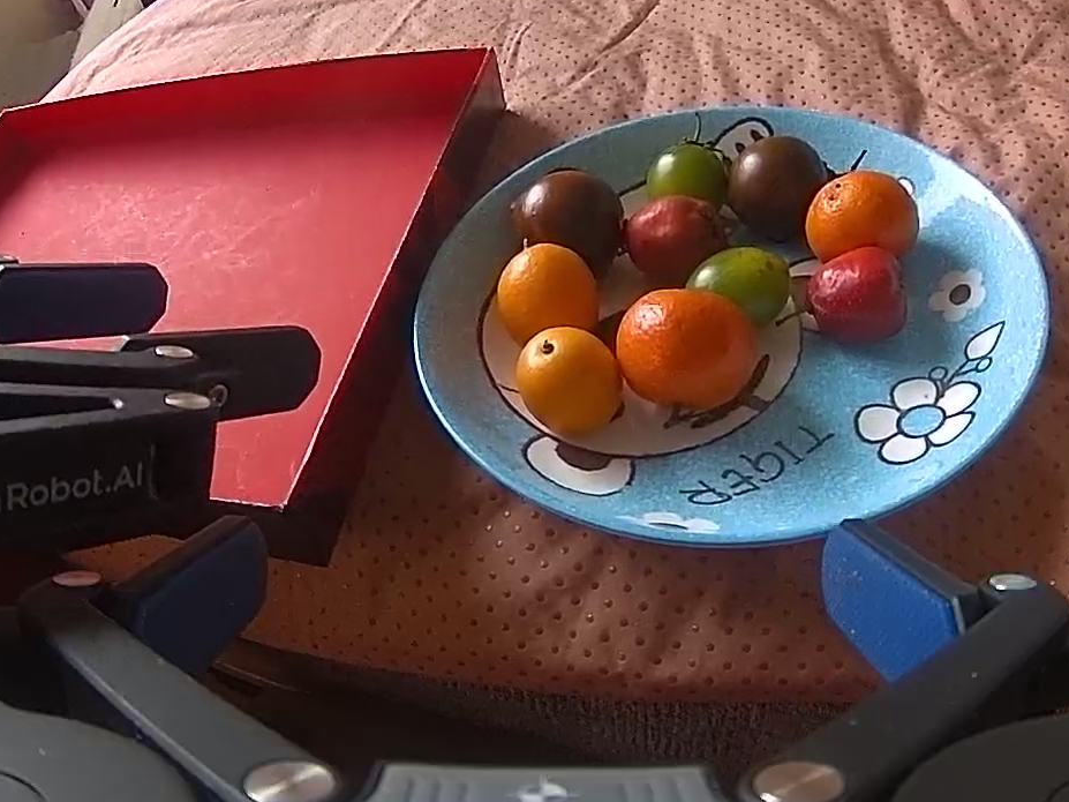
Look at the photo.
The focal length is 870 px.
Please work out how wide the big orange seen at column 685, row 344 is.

1.6 inches

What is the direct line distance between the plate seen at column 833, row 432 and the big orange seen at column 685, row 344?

2.1 inches

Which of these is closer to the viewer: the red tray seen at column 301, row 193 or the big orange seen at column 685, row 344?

the big orange

